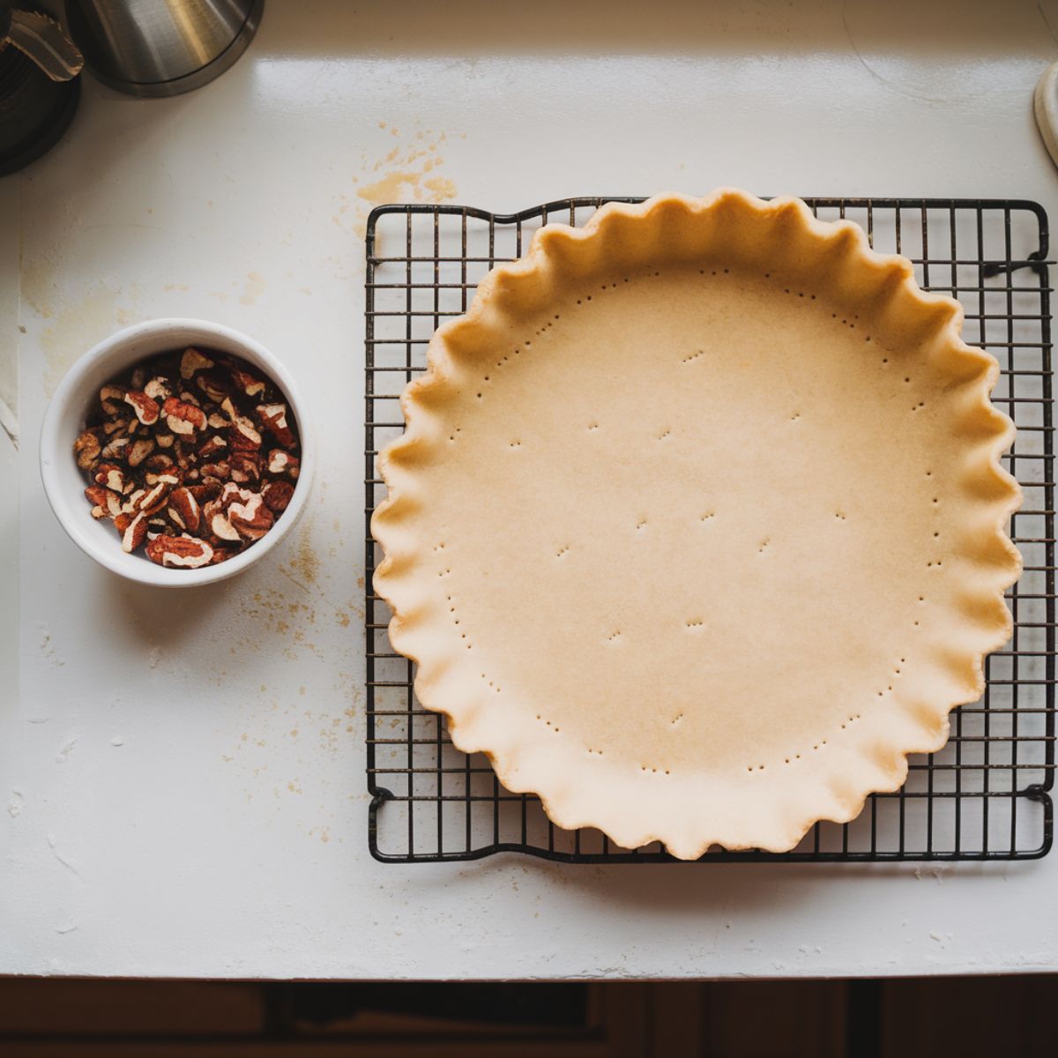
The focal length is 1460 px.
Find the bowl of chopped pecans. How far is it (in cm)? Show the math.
Position in the image: (175, 453)
Edge pixels: (40, 470), (311, 434)
Span in the image = sqrt((311 - 40)^2 + (470 - 434)^2) = 273 px
Real span ≈ 10.8 cm
Depth = focal length * real span / span in the image = 1460 * 10.8 / 273 = 57.8 cm
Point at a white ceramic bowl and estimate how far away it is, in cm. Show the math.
Position in the image: (74, 423)
Edge pixels: (93, 556), (218, 324)
Span in the image = sqrt((218 - 93)^2 + (556 - 324)^2) = 264 px
Real span ≈ 10.2 cm
Depth = focal length * real span / span in the image = 1460 * 10.2 / 264 = 56.4 cm
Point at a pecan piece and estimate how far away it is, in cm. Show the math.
Position in the image: (180, 551)
Edge pixels: (147, 548), (212, 555)
Span in the image = sqrt((212 - 147)^2 + (555 - 548)^2) = 65 px
Real span ≈ 2.6 cm
Depth = focal length * real span / span in the image = 1460 * 2.6 / 65 = 58.4 cm
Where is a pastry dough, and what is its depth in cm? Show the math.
Position in the image: (700, 523)
Edge pixels: (631, 845), (774, 200)
Span in the image = sqrt((774 - 631)^2 + (845 - 200)^2) = 661 px
Real span ≈ 26.5 cm
Depth = focal length * real span / span in the image = 1460 * 26.5 / 661 = 58.5 cm
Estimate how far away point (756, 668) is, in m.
0.586
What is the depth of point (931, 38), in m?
0.617
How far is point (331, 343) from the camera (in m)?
0.613
